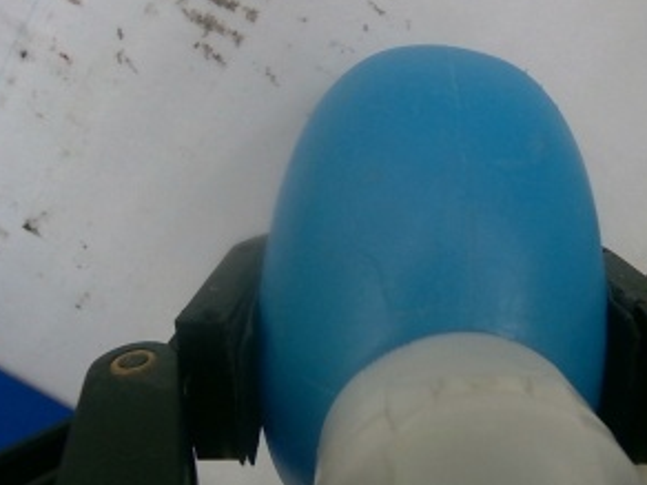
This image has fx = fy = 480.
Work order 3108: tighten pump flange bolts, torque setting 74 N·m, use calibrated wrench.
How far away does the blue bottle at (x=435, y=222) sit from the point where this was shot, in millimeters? 75 mm
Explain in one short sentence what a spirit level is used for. A spirit level is used to check whether a surface is perfectly horizontal or vertical.
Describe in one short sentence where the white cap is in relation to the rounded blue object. The white cap is on the end of the blue bottle.
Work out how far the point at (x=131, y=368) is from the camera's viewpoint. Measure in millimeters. 73 mm
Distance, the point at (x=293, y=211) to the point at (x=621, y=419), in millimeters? 66 mm
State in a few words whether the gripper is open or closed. Partly open, around an object
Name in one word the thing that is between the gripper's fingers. Bottle
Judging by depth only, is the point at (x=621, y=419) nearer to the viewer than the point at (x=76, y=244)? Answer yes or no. yes
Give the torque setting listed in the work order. 74 N·m
